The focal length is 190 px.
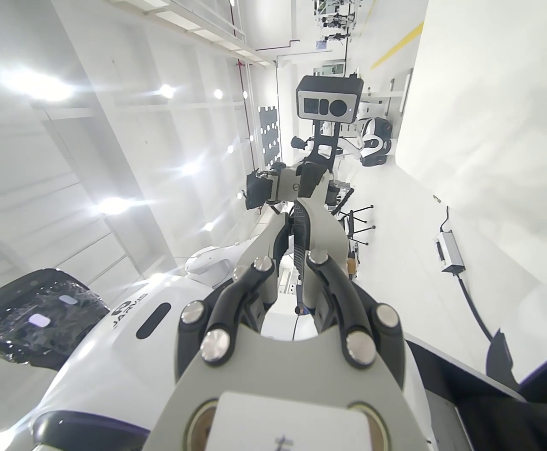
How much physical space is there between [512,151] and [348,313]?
0.310m

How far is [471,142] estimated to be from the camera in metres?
0.291

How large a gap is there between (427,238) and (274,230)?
197.0 cm

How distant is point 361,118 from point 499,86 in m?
3.382

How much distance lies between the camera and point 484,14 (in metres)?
0.273

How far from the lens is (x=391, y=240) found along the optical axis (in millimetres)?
2461

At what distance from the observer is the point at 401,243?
7.176ft

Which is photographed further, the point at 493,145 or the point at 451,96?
the point at 451,96

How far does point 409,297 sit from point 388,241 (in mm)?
827

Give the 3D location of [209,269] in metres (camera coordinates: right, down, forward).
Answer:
(-0.244, 0.176, 0.575)

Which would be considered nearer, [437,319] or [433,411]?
[433,411]

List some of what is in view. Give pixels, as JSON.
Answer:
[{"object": "cable", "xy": [468, 299]}]

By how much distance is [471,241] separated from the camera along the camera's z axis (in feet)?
3.852

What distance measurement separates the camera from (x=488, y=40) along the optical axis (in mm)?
265

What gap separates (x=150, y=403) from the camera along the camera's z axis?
27.9cm

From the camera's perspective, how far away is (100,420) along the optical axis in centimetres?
27.5

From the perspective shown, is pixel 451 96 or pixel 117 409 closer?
pixel 117 409

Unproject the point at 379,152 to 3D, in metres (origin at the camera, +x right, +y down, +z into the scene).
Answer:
(1.243, -0.811, 2.625)
